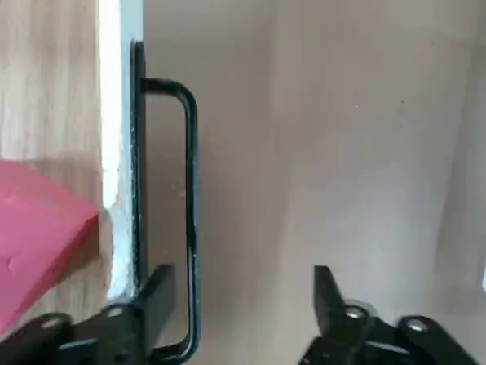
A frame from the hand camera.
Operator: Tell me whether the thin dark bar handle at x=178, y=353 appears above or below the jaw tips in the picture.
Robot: below
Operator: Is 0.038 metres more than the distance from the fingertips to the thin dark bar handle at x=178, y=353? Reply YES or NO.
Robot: NO
